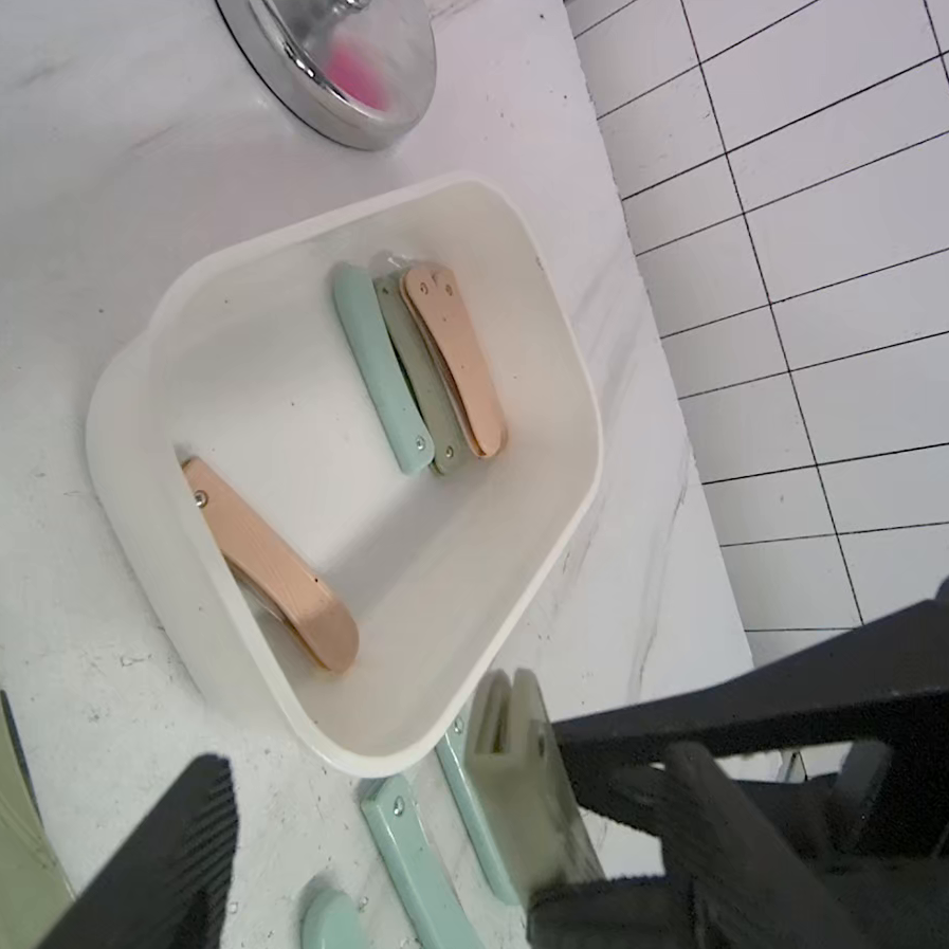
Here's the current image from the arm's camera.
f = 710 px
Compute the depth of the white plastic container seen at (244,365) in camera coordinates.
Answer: 289 mm
